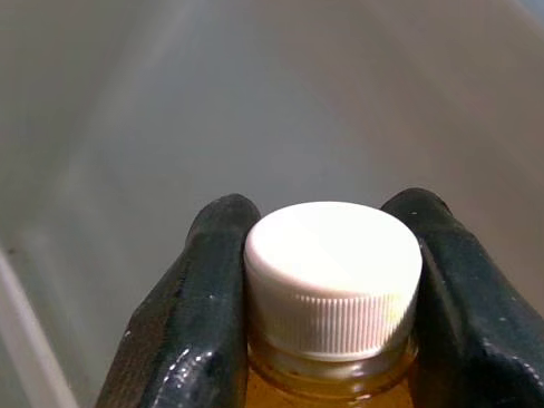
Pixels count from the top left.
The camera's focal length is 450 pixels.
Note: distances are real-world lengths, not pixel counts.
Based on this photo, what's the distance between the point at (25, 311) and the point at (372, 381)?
~16.3 cm

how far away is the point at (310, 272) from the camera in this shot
~6.4 cm

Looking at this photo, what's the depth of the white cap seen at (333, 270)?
~6.5 cm

